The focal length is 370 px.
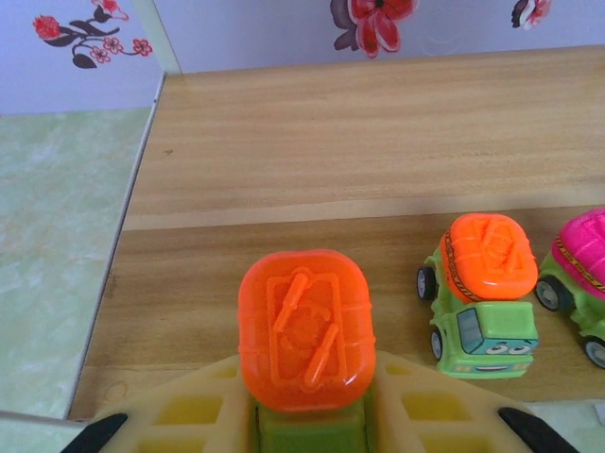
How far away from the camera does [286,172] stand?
0.184m

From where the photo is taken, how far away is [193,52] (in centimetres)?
40.7

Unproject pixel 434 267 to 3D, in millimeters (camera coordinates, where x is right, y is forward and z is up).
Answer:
(48, 138, -15)

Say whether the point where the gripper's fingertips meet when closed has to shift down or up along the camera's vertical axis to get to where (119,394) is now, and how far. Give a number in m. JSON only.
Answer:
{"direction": "down", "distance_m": 0.024}

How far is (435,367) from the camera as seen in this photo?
0.130 m

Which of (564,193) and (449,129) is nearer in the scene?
(564,193)

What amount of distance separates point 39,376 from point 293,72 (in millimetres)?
307

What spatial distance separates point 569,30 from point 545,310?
0.401m

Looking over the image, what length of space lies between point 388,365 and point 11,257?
409mm

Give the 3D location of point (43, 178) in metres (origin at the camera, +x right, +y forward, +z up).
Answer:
(-0.292, 0.408, 0.054)

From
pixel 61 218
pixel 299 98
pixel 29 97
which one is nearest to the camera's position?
pixel 299 98

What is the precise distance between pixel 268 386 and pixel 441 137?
16.5 cm

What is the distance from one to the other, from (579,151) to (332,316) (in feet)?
0.586

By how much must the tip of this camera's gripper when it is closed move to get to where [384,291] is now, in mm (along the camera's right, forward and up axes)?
(30, 54, 11)

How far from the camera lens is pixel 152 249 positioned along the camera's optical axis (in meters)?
0.164

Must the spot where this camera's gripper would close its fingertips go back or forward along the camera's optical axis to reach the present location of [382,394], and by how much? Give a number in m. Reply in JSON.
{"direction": "back", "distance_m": 0.023}

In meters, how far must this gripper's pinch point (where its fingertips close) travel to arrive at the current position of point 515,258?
0.072

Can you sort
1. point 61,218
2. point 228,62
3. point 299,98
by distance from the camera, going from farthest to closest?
point 228,62 → point 61,218 → point 299,98

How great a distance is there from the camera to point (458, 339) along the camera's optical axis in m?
0.116

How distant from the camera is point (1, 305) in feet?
1.077

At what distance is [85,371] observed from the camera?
137 millimetres

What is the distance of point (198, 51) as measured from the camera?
0.407 meters

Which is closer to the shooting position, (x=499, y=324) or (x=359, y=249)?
(x=499, y=324)

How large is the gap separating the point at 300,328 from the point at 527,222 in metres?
0.136

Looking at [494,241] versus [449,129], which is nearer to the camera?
[494,241]

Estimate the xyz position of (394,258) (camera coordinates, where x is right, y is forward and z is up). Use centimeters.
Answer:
(3.8, 15.5, -1.3)

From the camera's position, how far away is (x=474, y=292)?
111 millimetres
